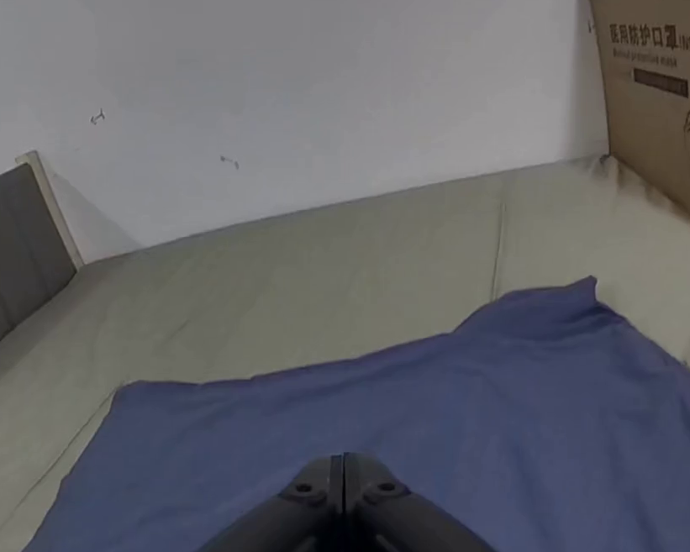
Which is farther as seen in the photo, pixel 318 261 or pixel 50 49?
pixel 50 49

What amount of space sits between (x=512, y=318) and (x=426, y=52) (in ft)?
2.287

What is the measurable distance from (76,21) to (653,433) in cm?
143.0

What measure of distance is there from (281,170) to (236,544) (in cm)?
113.2

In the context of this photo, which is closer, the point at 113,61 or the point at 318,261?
the point at 318,261

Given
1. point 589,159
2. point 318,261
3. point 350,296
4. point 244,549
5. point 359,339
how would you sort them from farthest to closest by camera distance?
1. point 589,159
2. point 318,261
3. point 350,296
4. point 359,339
5. point 244,549

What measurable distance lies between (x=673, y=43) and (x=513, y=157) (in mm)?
506

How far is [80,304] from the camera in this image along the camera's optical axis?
101.4cm

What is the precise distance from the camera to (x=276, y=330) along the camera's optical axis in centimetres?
67.6

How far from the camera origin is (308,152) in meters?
1.125

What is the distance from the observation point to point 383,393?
0.501 m

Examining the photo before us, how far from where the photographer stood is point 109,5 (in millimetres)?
990

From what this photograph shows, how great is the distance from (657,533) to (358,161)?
99.1 centimetres

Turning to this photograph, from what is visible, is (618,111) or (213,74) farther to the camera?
(213,74)

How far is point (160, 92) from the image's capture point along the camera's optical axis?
3.575ft

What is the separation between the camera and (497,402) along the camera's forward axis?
1.454ft

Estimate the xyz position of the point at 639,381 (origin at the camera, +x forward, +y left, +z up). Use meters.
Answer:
(0.407, -0.290, -0.105)

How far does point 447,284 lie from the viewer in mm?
672

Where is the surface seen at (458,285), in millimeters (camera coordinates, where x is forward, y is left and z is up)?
(664, -161, -13)

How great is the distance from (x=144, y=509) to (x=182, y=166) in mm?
948

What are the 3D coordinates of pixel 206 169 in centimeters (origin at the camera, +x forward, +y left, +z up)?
(117.4, 35.7, 27.4)

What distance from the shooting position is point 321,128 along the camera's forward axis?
1.095m

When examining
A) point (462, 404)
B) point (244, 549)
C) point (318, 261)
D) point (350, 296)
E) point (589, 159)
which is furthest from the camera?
point (589, 159)
